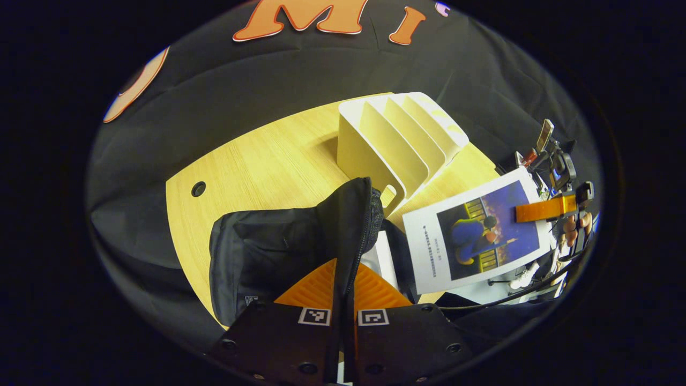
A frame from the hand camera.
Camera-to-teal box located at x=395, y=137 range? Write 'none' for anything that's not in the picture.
none
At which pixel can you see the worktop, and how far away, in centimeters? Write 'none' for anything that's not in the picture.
x=258, y=161, 40.9 cm
